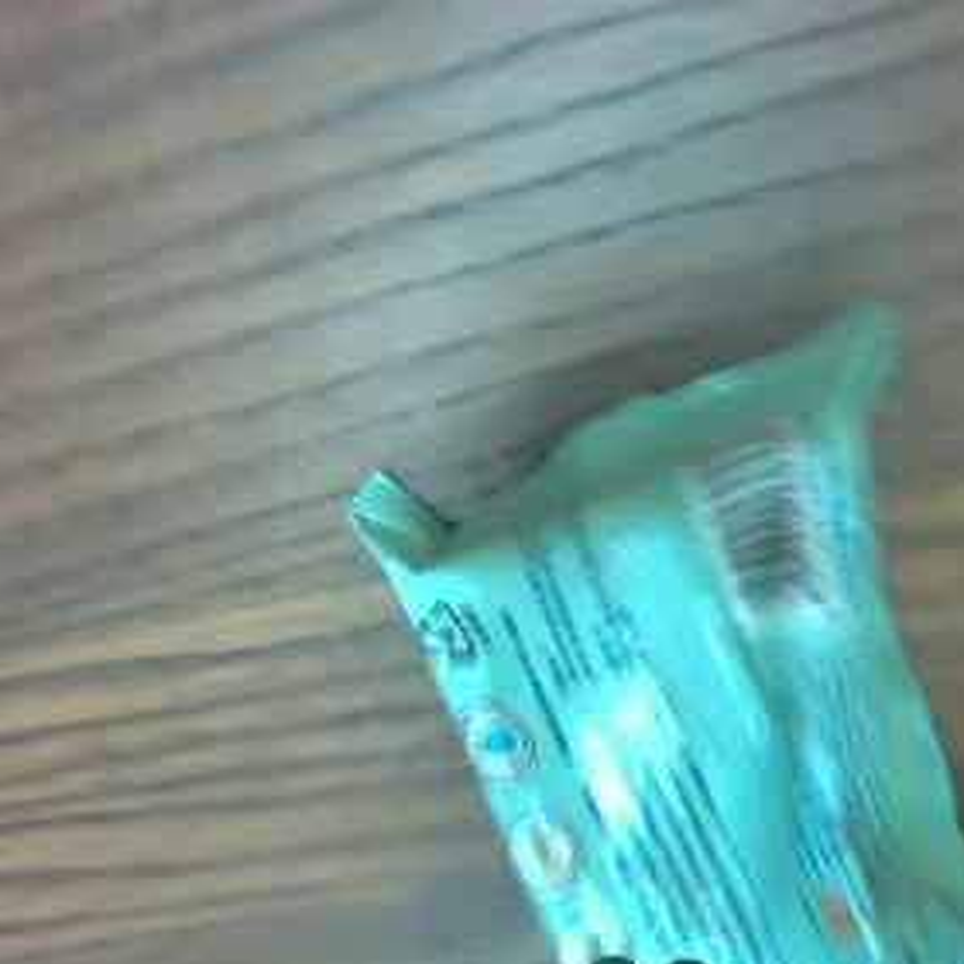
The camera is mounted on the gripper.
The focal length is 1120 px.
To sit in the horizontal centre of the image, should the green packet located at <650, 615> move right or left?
left

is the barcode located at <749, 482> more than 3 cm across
Nope

